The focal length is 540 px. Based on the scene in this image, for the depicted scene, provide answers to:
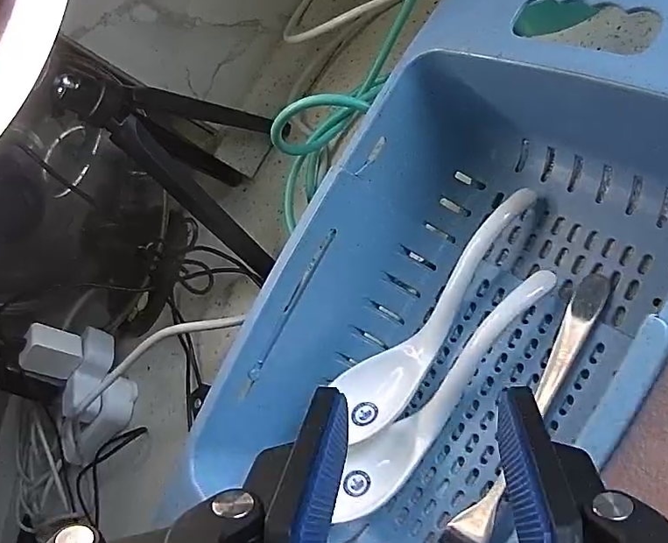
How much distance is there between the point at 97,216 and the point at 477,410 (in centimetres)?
46.1

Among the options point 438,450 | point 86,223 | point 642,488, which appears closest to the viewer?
point 642,488

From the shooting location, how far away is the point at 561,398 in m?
0.222

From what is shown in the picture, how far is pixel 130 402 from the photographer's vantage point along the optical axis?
0.473m

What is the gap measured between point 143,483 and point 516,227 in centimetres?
37.8

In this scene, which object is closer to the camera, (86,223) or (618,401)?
(618,401)

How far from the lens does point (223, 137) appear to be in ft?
1.404

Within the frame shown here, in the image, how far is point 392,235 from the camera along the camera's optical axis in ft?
0.955

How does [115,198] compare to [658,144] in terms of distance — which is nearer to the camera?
[658,144]

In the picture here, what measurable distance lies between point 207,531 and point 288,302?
7.95 inches

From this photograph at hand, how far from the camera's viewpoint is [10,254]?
0.489 meters

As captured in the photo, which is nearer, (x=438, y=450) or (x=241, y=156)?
(x=438, y=450)

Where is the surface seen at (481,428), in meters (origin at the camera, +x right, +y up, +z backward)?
(0.069, -0.076, -0.246)

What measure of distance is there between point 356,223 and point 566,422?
0.142 m

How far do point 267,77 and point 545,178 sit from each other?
26.0 centimetres

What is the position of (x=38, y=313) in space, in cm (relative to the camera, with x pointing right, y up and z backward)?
(-32.7, -4.6, -53.1)

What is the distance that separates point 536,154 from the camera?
0.268 m

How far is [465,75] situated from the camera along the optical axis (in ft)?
0.827

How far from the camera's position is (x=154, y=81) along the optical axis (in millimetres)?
387

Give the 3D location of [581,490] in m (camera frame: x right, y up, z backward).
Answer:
(0.039, -0.036, -0.076)

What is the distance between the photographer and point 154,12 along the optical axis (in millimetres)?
360

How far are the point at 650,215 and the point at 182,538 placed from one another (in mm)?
231

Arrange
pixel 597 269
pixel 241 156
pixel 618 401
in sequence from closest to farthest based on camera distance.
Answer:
1. pixel 618 401
2. pixel 597 269
3. pixel 241 156
